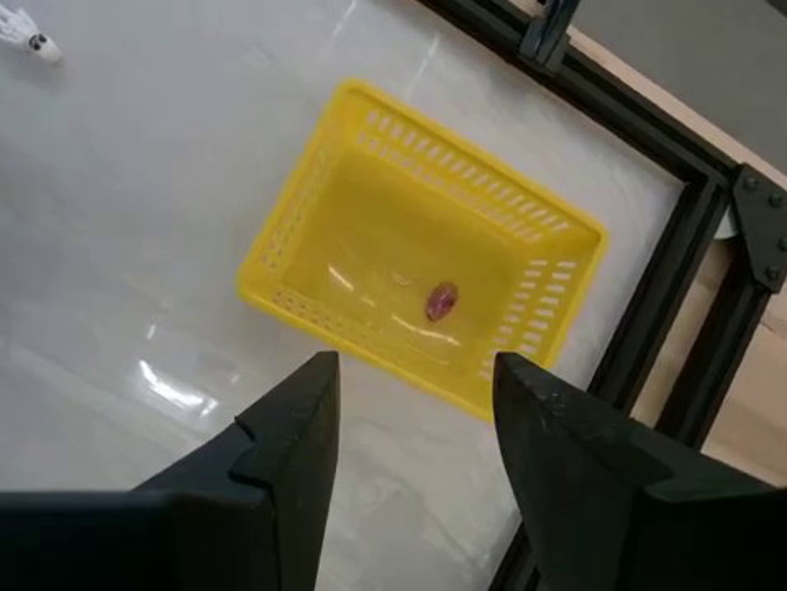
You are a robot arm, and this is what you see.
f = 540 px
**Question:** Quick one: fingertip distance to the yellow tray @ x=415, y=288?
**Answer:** The fingertips are 19.7 cm from the yellow tray @ x=415, y=288.

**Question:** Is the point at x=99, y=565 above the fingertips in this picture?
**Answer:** No.

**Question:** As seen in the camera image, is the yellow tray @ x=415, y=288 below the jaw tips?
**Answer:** No.

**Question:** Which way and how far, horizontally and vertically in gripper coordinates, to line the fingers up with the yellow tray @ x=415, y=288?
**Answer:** In the tool frame, pointing the fingers straight at the yellow tray @ x=415, y=288 calls for a shift of 0.9 cm to the right and 4.8 cm down.

